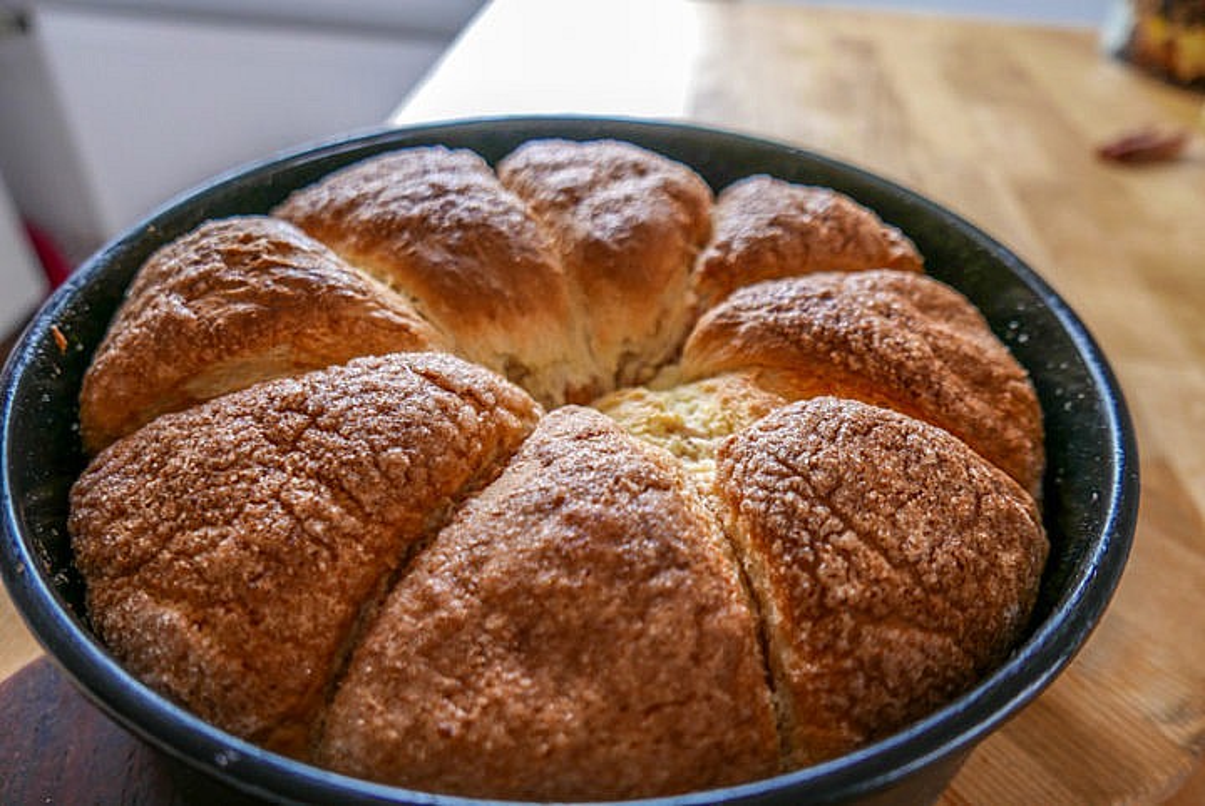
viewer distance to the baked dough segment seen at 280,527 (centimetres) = 32.2
